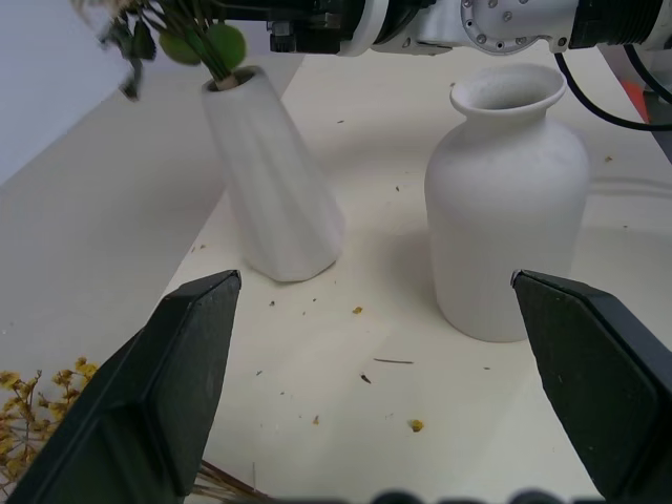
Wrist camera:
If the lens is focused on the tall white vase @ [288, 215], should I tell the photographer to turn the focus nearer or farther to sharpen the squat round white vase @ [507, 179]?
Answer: nearer
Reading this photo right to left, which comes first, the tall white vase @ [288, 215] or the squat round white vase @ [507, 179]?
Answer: the squat round white vase
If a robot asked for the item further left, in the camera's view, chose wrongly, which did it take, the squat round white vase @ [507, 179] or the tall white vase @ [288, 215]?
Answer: the squat round white vase
